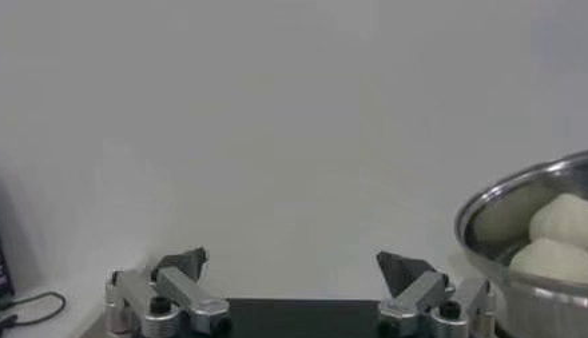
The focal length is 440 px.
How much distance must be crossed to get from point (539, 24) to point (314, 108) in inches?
13.83

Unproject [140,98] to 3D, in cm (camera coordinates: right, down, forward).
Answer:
(-26.2, -12.1, 73.6)

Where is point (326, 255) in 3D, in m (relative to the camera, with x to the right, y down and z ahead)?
(0.055, 0.146, 0.753)

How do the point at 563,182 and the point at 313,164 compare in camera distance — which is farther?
the point at 313,164

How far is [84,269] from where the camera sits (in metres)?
0.80

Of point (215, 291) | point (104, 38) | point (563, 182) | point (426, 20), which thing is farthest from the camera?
point (215, 291)

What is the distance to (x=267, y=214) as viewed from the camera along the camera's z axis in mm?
750

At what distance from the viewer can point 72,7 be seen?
721 mm

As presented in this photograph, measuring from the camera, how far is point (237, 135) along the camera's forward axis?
73.1 centimetres

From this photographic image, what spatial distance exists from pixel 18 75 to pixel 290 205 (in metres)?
0.54

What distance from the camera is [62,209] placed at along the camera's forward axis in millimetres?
788

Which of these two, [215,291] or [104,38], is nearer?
[104,38]

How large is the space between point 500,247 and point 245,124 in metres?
0.42

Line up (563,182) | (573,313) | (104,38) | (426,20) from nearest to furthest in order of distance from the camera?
1. (573,313)
2. (563,182)
3. (426,20)
4. (104,38)

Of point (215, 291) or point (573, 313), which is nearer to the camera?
point (573, 313)

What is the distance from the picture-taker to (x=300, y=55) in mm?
696

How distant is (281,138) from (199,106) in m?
0.15

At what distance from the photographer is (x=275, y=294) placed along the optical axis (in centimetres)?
77.4

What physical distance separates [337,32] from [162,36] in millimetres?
289

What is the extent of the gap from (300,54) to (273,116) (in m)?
0.11

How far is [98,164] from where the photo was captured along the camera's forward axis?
765 millimetres

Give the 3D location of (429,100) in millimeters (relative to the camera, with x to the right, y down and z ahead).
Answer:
(210, -106, 687)

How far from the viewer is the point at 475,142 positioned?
692mm
